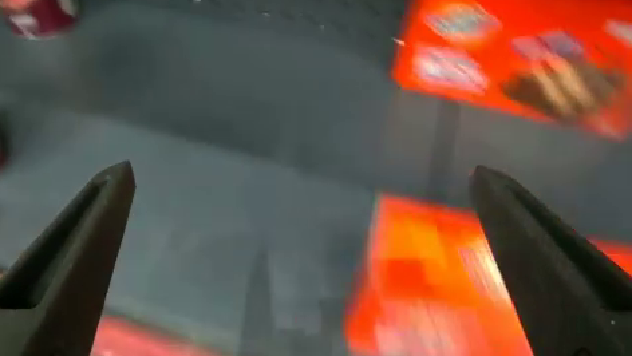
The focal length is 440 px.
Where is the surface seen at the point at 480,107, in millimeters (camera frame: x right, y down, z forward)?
(129, -56, 364)

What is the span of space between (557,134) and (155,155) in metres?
0.308

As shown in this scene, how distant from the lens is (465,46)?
0.342m

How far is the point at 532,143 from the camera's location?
34.9 centimetres

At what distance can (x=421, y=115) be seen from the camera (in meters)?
0.356

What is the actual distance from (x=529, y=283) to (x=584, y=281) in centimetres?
1.3

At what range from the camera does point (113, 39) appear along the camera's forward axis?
1.256 ft

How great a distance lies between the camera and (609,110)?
353mm

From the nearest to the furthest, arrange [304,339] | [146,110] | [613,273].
[613,273] → [304,339] → [146,110]

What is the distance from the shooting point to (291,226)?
0.299 meters

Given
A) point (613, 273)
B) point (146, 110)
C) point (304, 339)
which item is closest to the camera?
point (613, 273)

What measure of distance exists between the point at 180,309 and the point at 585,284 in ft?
0.773

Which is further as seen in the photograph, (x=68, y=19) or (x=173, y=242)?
(x=68, y=19)

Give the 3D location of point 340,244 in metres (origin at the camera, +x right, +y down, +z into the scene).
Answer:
(0.015, 0.045, 0.295)

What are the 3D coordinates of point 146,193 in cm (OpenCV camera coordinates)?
(-12.4, 1.1, 30.7)

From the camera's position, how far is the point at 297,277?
0.924 feet

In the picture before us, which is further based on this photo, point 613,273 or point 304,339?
point 304,339

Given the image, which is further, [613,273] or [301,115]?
[301,115]

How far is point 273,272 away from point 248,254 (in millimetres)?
21

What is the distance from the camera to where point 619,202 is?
1.066 feet

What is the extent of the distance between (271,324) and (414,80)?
0.746 feet

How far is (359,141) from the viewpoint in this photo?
33.9 cm

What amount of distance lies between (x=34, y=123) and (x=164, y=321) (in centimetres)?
20.1
